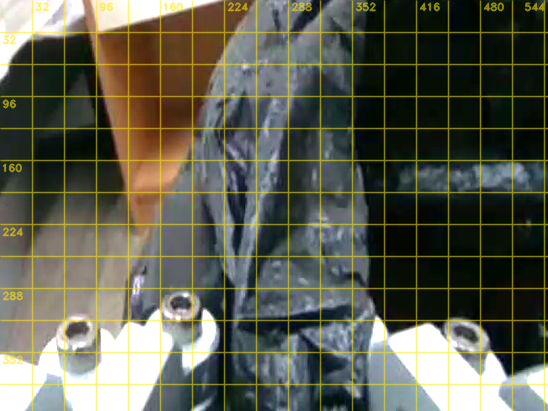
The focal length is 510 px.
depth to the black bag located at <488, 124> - 23.0 cm
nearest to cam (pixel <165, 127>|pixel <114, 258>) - Pixel <114, 258>
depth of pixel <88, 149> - 111.6 cm
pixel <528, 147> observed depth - 23.7 cm
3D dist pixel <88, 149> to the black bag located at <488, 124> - 102.7 cm
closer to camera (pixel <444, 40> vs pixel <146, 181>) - Pixel <444, 40>
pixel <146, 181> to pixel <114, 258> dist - 10.8 cm
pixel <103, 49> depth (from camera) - 73.2 cm
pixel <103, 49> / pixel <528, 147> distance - 63.5 cm
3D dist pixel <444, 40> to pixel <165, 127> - 80.8 cm
